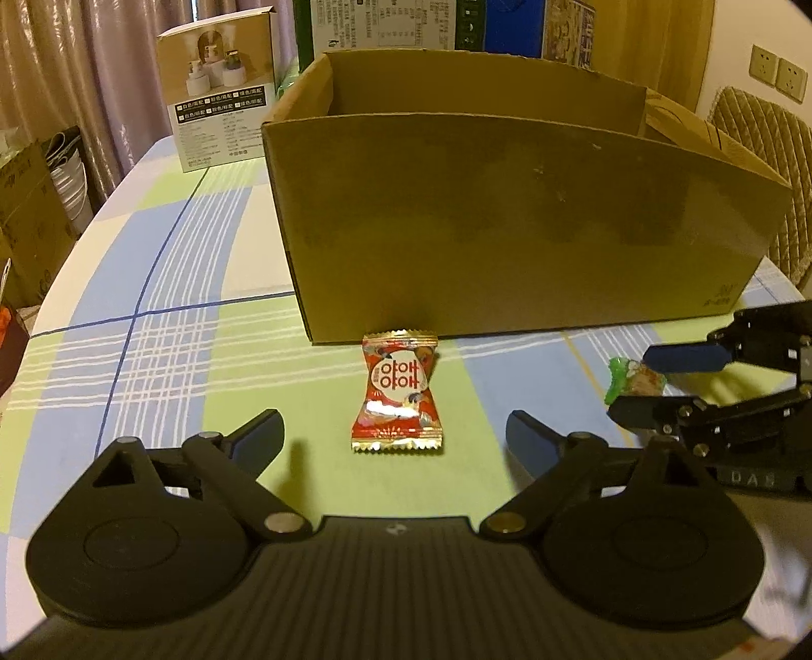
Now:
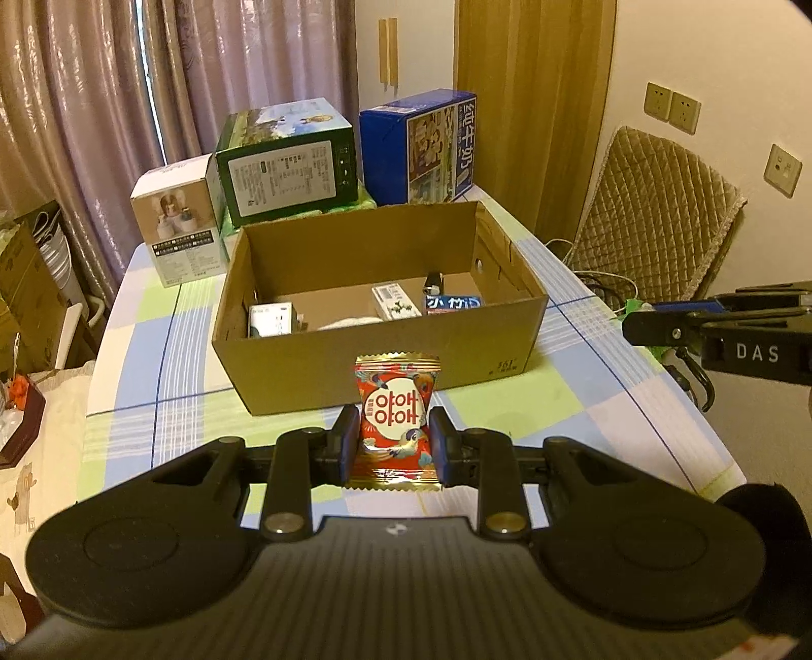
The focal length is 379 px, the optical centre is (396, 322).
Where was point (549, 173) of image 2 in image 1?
hidden
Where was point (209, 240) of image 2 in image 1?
[260, 101]
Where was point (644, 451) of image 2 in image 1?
out of view
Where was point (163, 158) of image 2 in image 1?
hidden
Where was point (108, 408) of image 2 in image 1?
[61, 326]
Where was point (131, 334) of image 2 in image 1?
[122, 226]
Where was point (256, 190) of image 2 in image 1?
[343, 26]
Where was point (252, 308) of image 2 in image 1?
hidden
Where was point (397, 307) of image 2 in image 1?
hidden
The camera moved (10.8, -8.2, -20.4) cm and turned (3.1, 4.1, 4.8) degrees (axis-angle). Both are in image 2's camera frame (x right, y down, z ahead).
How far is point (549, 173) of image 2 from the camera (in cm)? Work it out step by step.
Same point in image 1: hidden, so can't triangulate
Depth by eye ≈ 95.9 cm
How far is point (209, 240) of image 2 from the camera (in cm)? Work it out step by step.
Same point in image 1: (260, 101)
Lens distortion: too large to triangulate
Depth by eye ≈ 56.5 cm
